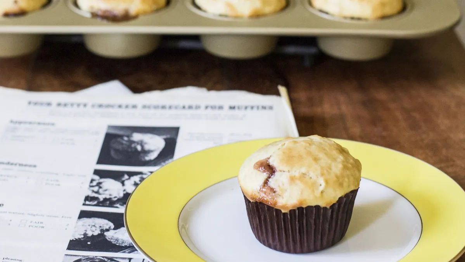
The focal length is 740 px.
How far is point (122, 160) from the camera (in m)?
0.523
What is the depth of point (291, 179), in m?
0.421
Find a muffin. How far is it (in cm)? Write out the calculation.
Location: (300, 193)
Opposite edges: (253, 232), (348, 153)
Size in the image = √((348 - 253)² + (232 - 153)²) = 124 px
True size ≈ 7.2 cm
Distance from the camera = focal length × true size / size in the image = 740 × 7.2 / 124 = 43.0 cm
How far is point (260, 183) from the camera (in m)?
0.430
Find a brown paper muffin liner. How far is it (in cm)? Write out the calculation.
Location: (301, 225)
Opposite edges: (251, 229), (349, 221)
Size in the image = √((349 - 251)² + (229 - 221)²) = 98 px
True size ≈ 5.7 cm
Distance from the camera = focal length × true size / size in the image = 740 × 5.7 / 98 = 43.0 cm
